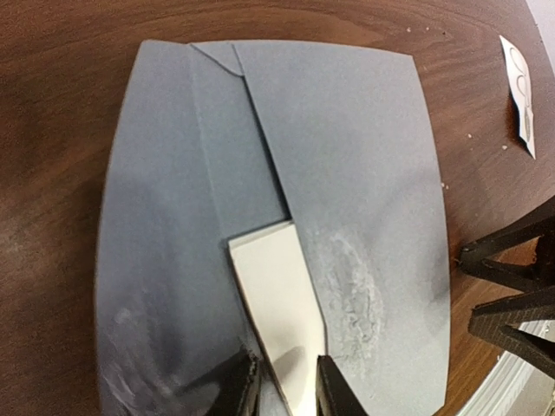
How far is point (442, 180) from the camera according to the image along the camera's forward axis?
0.463 ft

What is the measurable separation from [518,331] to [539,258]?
6.5cm

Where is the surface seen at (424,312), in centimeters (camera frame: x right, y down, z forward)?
(7.2, 5.0, 13.5)

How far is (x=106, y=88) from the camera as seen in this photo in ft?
0.246

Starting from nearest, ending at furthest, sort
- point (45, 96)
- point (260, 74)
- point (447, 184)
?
point (45, 96)
point (260, 74)
point (447, 184)

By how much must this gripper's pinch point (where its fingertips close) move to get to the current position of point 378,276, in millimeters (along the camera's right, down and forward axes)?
(38, -28, 25)

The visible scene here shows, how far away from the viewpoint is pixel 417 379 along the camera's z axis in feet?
0.448

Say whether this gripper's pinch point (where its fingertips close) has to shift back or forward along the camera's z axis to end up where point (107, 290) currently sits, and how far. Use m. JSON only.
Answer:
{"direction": "back", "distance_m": 0.018}

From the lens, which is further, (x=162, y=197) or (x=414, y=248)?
(x=414, y=248)

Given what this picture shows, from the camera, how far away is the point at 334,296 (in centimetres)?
10.8

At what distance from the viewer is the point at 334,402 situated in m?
0.064

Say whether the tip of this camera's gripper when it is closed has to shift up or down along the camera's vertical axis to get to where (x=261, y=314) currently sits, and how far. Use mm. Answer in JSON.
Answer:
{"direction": "up", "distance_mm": 20}

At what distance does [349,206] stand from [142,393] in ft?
0.331

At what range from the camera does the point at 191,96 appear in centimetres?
8.6

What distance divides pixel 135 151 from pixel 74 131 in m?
0.022

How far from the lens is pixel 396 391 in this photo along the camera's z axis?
0.422 ft

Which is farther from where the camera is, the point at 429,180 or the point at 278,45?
the point at 429,180

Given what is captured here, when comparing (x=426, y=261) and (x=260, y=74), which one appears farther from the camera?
(x=426, y=261)

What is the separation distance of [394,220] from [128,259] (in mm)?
104

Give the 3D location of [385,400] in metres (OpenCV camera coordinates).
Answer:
(0.052, 0.096, 0.125)

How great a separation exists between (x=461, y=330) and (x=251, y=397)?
5.92 inches

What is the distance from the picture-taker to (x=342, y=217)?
0.109 m

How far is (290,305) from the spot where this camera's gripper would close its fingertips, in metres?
0.023

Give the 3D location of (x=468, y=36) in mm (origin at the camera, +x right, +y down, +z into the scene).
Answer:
(141, -139, 165)

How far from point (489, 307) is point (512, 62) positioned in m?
0.249

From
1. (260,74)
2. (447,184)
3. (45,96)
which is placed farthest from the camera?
(447,184)

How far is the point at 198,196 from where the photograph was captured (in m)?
0.087
